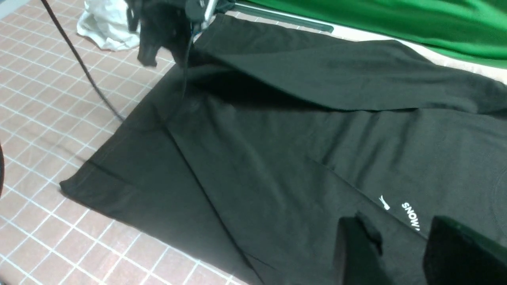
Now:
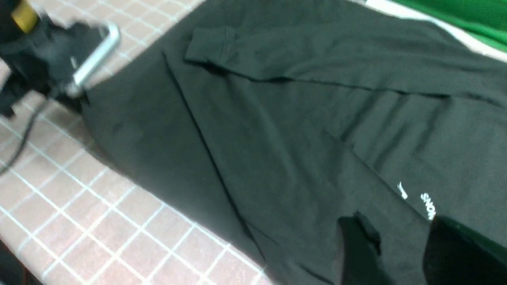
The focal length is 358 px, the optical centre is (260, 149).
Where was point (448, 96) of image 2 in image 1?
[416, 109]
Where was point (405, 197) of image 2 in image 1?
[387, 208]
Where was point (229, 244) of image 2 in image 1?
[231, 276]
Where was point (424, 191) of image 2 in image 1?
[405, 200]
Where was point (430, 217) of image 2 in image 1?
[413, 224]
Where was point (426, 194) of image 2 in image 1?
[406, 203]
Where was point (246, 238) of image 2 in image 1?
[246, 267]
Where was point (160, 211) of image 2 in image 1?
[166, 254]
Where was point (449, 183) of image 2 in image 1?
[426, 190]
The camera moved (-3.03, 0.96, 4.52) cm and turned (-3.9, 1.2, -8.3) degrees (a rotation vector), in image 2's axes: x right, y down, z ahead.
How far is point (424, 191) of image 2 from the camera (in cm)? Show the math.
Match in image 1: (405, 200)
Lens distortion: small
Without the rotation = (405, 200) rotated by (3.9, -1.2, 8.3) degrees = (388, 195)
Parallax in x = 388 - 424 = -36 px
Pixels from centre = 388 - 260 = 128 px
Depth = (focal length × move right - pixels from centre × move ahead) / parallax = (358 × (-3.03) - 128 × 4.52) / (-36) = (-1084.74 - 578.56) / (-36) = -1663.3 / (-36) = 46.2 cm
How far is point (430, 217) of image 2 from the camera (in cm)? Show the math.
Match in image 1: (413, 224)
Lens distortion: small
Without the rotation = (413, 224) rotated by (3.9, -1.2, 8.3) degrees = (392, 219)
Parallax in x = 392 - 430 = -38 px
Pixels from centre = 392 - 260 = 132 px
Depth = (focal length × move right - pixels from centre × move ahead) / parallax = (358 × (-3.03) - 132 × 4.52) / (-38) = (-1084.74 - 596.64) / (-38) = -1681.38 / (-38) = 44.2 cm
